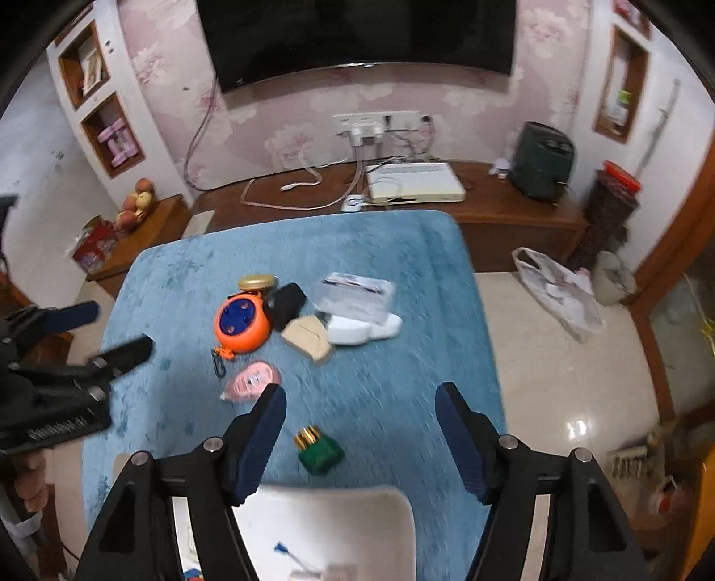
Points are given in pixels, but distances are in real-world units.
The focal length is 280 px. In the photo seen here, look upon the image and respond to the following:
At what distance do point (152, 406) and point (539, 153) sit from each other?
1260 mm

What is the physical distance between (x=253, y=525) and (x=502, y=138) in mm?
1414

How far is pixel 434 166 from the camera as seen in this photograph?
36.69 inches

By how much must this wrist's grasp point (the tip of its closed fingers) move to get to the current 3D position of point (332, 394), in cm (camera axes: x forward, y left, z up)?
(16.3, 3.3, -4.9)

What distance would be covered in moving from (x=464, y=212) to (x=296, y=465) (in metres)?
0.889

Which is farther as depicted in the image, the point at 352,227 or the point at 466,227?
the point at 466,227

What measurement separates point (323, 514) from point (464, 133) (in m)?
1.272

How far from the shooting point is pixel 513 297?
3.564 feet

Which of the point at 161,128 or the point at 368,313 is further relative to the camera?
the point at 161,128

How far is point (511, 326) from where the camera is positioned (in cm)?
102.5

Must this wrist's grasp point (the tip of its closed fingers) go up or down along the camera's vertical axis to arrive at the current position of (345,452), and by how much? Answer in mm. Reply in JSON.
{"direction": "down", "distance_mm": 104}

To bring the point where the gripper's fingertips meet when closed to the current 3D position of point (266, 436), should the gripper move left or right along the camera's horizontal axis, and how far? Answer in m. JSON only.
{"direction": "left", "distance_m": 0.034}

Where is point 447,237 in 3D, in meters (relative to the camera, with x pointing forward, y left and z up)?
(0.387, -0.128, 0.116)

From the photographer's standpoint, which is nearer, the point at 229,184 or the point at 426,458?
the point at 426,458

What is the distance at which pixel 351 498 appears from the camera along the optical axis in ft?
0.765

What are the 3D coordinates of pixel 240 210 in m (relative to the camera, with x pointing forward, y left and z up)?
(0.958, 0.478, 0.415)

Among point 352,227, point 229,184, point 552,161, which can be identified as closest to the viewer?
point 352,227

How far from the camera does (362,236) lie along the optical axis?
40.2 centimetres

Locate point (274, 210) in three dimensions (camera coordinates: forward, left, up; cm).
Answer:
(92.8, 32.1, 38.9)

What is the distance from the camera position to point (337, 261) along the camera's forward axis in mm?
382

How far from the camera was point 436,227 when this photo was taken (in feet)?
1.309

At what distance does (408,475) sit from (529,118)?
133.1 cm

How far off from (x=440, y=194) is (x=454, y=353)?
0.721 m

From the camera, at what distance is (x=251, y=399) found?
28.9 centimetres

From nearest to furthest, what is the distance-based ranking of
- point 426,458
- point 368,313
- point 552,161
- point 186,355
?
point 426,458 → point 368,313 → point 186,355 → point 552,161

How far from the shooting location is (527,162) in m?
0.798

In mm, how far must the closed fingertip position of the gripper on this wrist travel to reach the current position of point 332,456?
138
